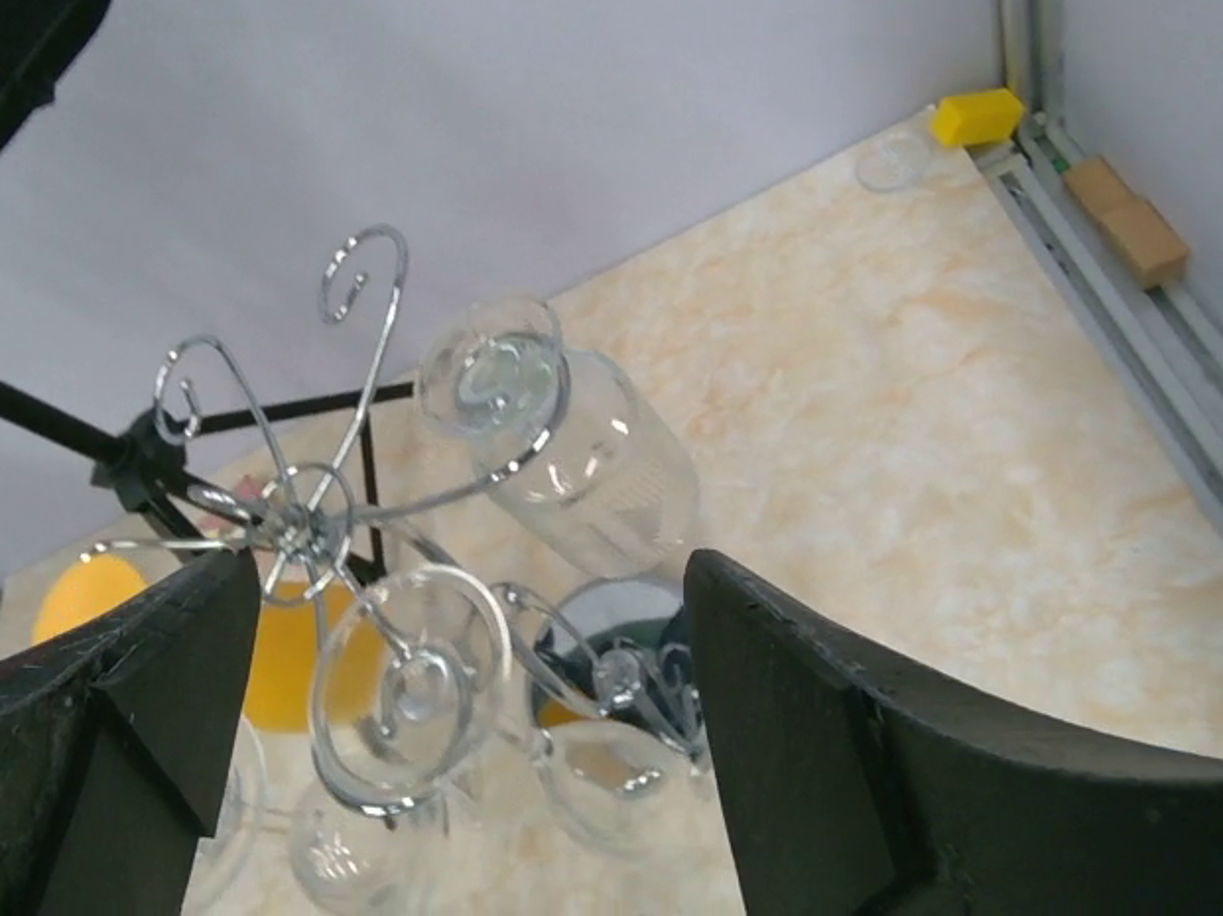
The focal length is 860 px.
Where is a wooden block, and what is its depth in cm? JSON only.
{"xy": [1127, 217], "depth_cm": 54.4}
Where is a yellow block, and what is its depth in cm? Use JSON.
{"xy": [975, 113], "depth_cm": 59.1}
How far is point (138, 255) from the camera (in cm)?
66.1
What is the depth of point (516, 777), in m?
0.589
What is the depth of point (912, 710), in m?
0.080
